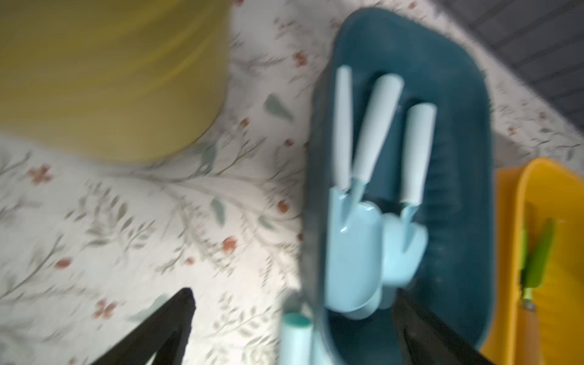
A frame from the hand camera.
[request] If you measured straight from point (114, 257) to point (275, 170) with a ruler, what would you get?
[reply] 0.130 m
[request] how much further back is point (415, 273) compared to point (260, 197)
[reply] 0.045 m
[request] Is point (206, 136) out past 0.4 m from the camera? Return a boolean.
[reply] False
[request] Point (415, 273) and point (206, 136): distance?
[reply] 0.246 m
[request] Tell me the distance between point (53, 205) and point (260, 197).
[reply] 0.136 m
[request] Tell me how far into the scene point (111, 267) sits, measured from the camera.
[reply] 0.141 m
